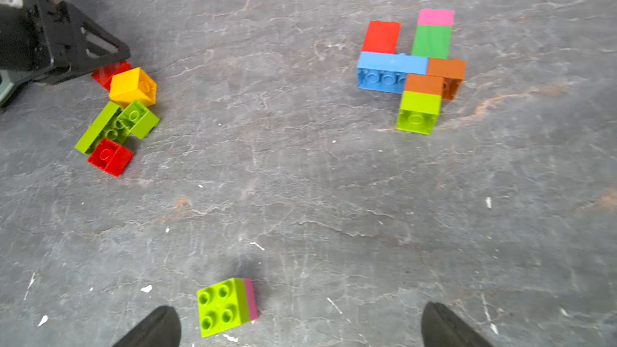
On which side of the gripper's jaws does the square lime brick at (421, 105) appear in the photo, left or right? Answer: right
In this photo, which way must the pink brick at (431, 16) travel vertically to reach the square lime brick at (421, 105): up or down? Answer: down
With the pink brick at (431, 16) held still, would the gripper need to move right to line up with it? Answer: yes
